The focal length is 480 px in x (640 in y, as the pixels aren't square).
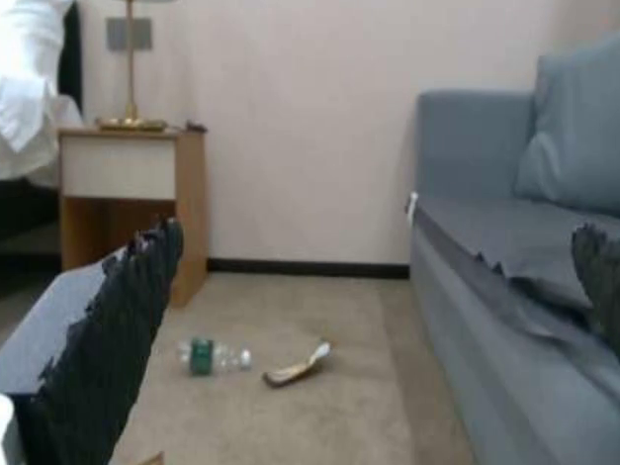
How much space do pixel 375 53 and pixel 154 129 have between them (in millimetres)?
869

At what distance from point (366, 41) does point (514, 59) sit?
1.958 feet

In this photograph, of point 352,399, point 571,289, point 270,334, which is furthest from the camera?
point 270,334

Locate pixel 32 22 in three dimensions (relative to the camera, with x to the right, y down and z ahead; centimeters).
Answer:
(-98.7, -56.2, 177.5)

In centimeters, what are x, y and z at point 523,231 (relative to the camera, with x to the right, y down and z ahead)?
(47.6, -0.2, 104.1)

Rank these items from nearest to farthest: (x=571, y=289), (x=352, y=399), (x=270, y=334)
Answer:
(x=571, y=289), (x=352, y=399), (x=270, y=334)

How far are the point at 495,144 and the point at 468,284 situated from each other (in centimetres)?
96.9

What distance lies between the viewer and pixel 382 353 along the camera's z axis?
1.372m

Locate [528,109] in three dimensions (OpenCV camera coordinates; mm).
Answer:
(806, -340, 1724)

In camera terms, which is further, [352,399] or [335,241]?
[335,241]

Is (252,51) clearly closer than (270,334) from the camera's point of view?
No

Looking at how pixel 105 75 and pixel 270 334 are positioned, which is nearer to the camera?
pixel 270 334

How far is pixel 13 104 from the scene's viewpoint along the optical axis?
1.394 metres

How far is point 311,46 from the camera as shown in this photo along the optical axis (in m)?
1.934

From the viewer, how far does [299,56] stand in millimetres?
1942

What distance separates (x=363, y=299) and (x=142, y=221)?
2.935 feet

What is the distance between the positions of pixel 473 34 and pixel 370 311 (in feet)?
3.060

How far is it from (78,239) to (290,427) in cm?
106.9

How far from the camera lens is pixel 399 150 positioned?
6.406ft

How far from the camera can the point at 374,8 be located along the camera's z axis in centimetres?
189.8

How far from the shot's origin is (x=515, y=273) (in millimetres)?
708

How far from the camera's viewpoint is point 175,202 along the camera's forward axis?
63.91 inches

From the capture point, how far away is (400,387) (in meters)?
1.199
